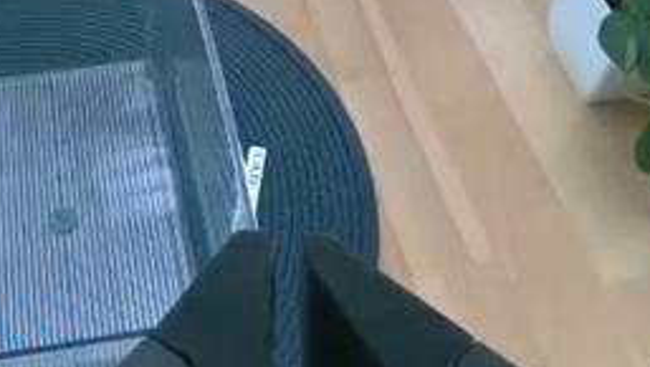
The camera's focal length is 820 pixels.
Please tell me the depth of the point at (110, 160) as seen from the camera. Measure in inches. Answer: 17.2 inches.
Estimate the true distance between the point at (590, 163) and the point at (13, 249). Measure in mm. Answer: 316 millimeters.
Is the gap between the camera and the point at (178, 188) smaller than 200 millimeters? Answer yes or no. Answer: No.
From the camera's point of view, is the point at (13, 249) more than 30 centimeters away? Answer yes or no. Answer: Yes.
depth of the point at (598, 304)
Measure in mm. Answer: 431 millimeters.
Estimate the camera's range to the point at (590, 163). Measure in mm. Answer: 480 millimeters.
